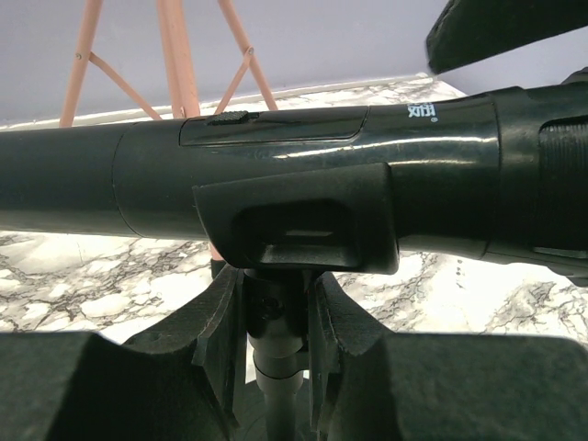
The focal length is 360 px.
range to pixel (551, 311): 355mm
distance between pixel (560, 268) and pixel (0, 314): 386mm
less depth (pixel (0, 314) vs pixel (358, 166)): pixel (358, 166)
distance from pixel (110, 179) to pixel (158, 220): 16mm
pixel (110, 179) distance from viewpoint: 94mm
pixel (158, 220) z-depth: 96mm
pixel (560, 268) camera depth: 77mm
pixel (327, 258) depth value: 87mm
